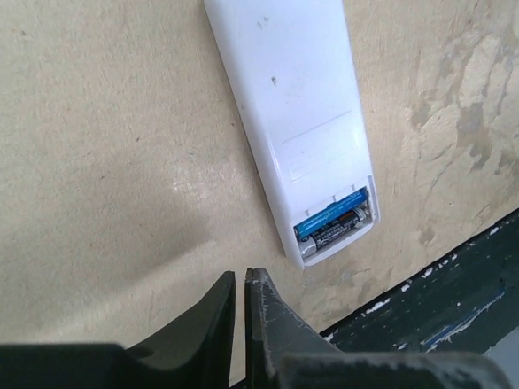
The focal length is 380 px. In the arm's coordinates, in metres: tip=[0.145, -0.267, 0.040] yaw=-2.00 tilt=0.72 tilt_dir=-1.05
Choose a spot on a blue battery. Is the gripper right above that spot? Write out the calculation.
Blue battery: pixel (350, 203)
Where the gripper would land: (215, 245)
Gap right in the picture ~ 0.065 m
Gap up in the picture ~ 0.016 m
Picture right, in the arm's axes = (cos(yaw), sin(yaw)) = (cos(-2.00), sin(-2.00)) = (-0.416, -0.909)
Picture up, in the arm's axes = (-sin(yaw), cos(yaw)) = (0.909, -0.416)
Move = gap right * picture right + gap up * picture up = 0.065 * (-0.416, -0.909) + 0.016 * (0.909, -0.416) = (-0.012, -0.066) m
New position = tip + move = (0.145, -0.267) + (-0.012, -0.066) = (0.133, -0.333) m
Length of the move = sqrt((-0.012)**2 + (-0.066)**2) = 0.067 m
Lined up (within 0.02 m)? 0.067 >= 0.02, so no
